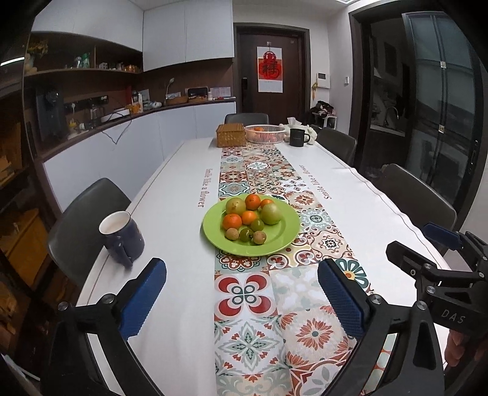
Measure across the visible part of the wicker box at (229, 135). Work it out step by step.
Real size ≈ 15.2 cm
Opposite edges: (216, 136), (244, 134)
Apparent size = √((244 - 216)² + (136 - 134)²) = 28 px
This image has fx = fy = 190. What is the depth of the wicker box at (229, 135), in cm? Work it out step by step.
Distance from the camera = focal length × real size / apparent size = 190 × 15.2 / 28 = 103.1 cm
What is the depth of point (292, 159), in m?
0.81
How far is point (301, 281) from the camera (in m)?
0.30
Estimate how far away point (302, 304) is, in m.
0.27
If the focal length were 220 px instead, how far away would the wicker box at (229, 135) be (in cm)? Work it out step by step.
Distance from the camera = focal length × real size / apparent size = 220 × 15.2 / 28 = 119.4 cm
